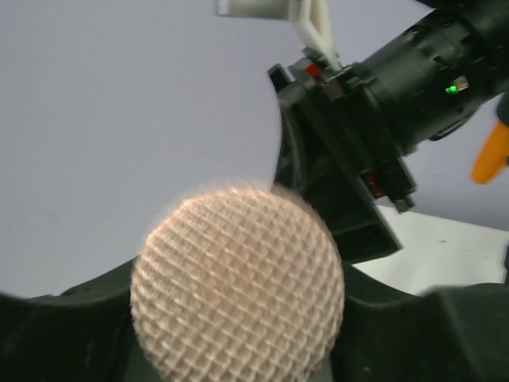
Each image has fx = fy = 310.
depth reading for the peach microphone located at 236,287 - 69 millimeters
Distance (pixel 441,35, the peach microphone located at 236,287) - 157 millimeters
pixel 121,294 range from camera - 72 millimeters
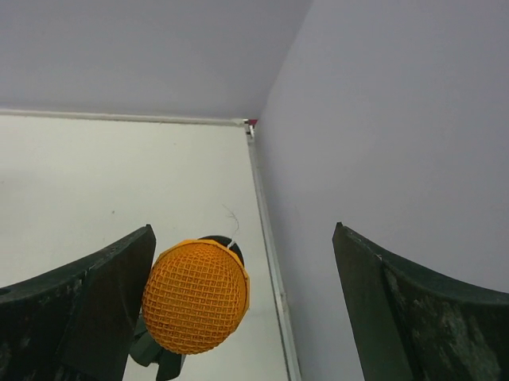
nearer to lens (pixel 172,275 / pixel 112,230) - pixel 172,275
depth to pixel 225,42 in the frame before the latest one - 507 millimeters
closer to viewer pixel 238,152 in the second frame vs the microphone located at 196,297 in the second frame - the microphone located at 196,297 in the second frame
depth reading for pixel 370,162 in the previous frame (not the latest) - 149 millimeters
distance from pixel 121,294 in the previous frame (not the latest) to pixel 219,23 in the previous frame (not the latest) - 514 millimeters
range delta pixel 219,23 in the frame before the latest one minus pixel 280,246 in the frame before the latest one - 420 millimeters
